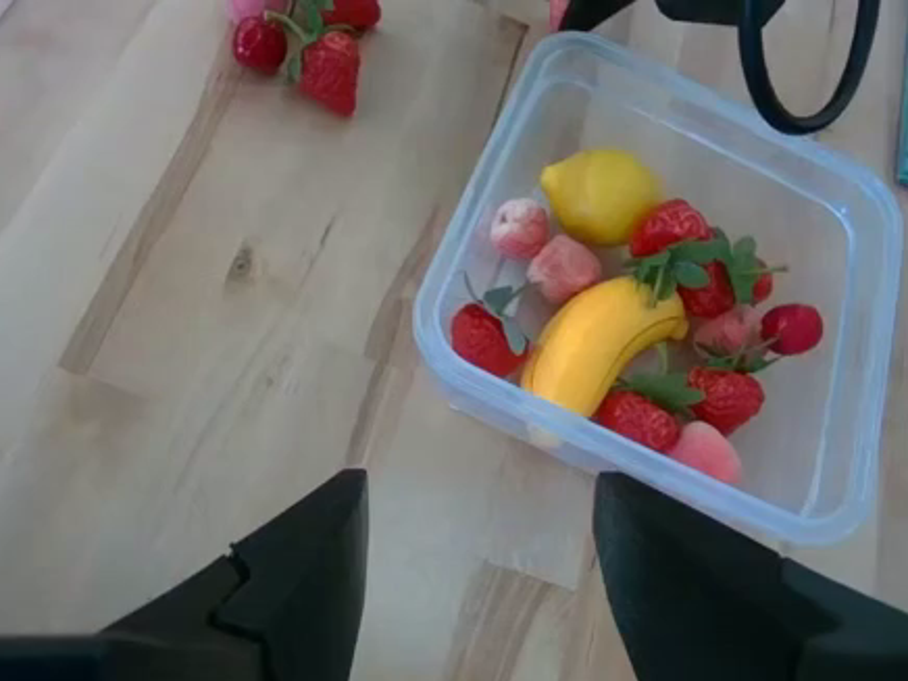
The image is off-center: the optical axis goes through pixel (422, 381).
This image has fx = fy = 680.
Could you estimate how far the pink berry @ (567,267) is from the gripper's fingertips in each direction? Please give signed x, y, z in centimetres, where the axes are x right, y down, z forward.
(5.2, -6.8, 17.8)
what's the x/y/z offset of the lemon from the fingertips in centimetres? camera axes: x right, y down, z forward
(6.6, -10.3, 18.0)
Please provide the x, y, z coordinates, in centimetres, of the yellow banana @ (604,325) in a frame centered at the closed fingertips of the gripper and aligned with the camera (x right, y down, z forward).
(6.3, -4.1, 16.1)
